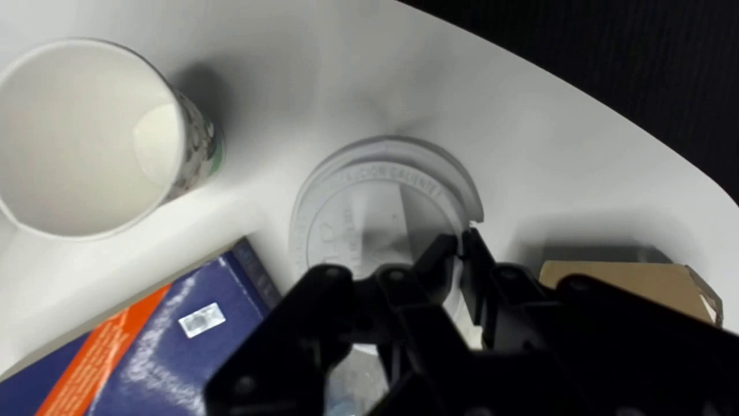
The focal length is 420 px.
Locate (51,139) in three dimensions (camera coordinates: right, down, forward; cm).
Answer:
(-15.0, -3.3, 19.8)

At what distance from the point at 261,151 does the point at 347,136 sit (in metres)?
0.062

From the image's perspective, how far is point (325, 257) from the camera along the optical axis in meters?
0.191

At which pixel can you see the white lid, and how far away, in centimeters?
[341,231], 18.7 centimeters

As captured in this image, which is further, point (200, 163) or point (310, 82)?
point (310, 82)

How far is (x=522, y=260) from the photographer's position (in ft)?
1.070

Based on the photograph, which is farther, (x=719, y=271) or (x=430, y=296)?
(x=719, y=271)

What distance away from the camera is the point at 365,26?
29.4 centimetres

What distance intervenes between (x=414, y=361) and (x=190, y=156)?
14.9 cm

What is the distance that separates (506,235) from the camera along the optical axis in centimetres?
32.2

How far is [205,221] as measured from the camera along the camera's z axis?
30.0cm

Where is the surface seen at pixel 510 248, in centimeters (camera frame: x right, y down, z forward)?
(10.5, 3.0, 32.4)

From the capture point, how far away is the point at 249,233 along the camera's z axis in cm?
30.2

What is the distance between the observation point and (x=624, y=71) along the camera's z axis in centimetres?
110.7

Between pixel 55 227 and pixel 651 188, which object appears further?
pixel 651 188

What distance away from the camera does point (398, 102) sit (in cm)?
30.3

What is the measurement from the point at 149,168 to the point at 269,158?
0.075 metres

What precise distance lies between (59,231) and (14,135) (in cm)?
4.6
